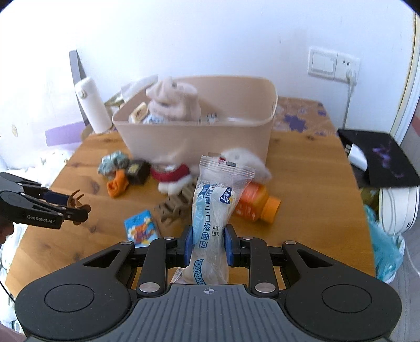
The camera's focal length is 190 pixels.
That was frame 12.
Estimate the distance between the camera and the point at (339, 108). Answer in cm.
About 50.0 cm from the camera.
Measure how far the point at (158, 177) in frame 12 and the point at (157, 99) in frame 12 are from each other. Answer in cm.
Looks like 13.3 cm.
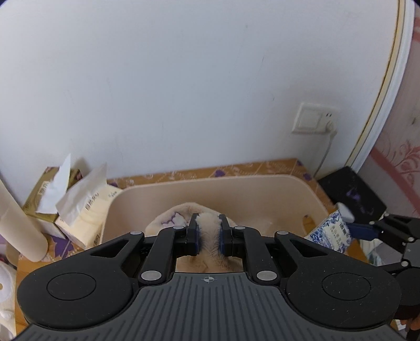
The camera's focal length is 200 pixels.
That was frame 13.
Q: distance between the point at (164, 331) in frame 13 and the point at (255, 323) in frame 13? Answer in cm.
Best guess: 2.4 cm.
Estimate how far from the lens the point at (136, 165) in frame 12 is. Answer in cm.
Looks like 34.7 cm.
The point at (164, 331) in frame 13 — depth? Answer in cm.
It's about 3.6 cm away.
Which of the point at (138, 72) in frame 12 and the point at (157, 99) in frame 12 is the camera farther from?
Farther: the point at (138, 72) in frame 12
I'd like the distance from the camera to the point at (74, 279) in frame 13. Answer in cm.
Estimated at 4.8 cm.
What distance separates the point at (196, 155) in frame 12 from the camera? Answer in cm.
That's 30.5 cm.
